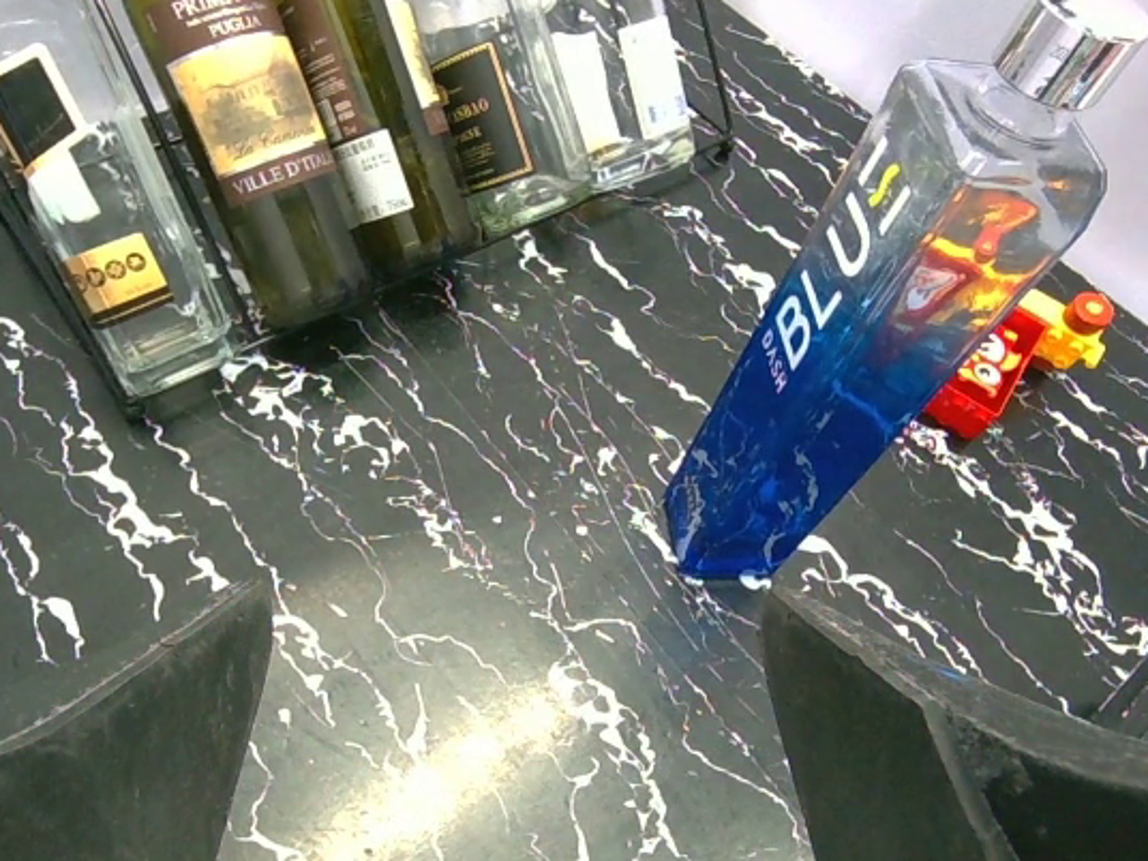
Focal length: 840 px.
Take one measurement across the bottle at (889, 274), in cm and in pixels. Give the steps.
Physical size ≈ 7.5 cm
Edges: (812, 231), (991, 332)
Apparent size = √((991 − 812)² + (332 − 231)²) = 206 px
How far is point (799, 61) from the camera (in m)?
0.784
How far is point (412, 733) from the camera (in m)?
0.410
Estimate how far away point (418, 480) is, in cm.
48.4
